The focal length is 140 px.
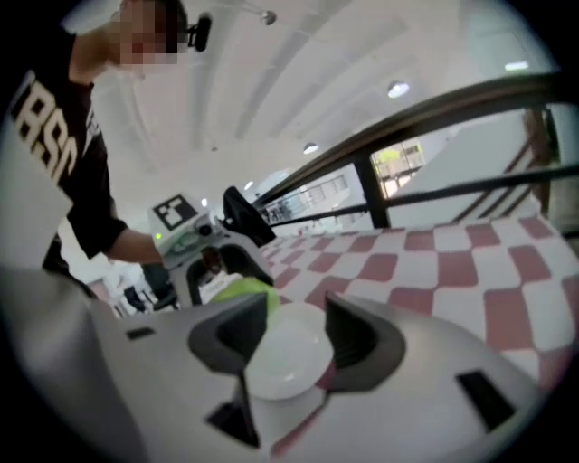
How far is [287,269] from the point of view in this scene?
396 mm

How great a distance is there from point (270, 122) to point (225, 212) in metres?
4.477

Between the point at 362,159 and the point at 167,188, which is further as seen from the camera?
the point at 167,188

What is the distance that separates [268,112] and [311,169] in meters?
4.234

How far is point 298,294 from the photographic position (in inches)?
10.62

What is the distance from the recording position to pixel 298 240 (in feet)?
1.918

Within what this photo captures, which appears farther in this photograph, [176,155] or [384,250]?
[176,155]

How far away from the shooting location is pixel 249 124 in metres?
3.507

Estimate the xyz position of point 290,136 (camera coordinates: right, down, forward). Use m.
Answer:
(-0.046, -3.744, 4.896)

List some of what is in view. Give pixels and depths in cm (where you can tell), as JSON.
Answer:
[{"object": "cabbage", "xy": [237, 290], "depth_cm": 15.1}, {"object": "dish", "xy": [287, 360]}]

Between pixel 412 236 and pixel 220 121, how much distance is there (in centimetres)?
445.6

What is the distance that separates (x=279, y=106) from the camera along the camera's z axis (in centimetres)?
311.7

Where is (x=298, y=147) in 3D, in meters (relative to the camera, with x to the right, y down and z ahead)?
(0.250, -3.324, 5.124)

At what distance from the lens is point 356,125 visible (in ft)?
14.322

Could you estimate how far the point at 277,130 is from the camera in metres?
4.289

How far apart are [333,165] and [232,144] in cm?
487.2

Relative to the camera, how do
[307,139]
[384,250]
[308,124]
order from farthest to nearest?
[307,139] > [308,124] > [384,250]

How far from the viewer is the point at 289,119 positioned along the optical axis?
387.7 centimetres
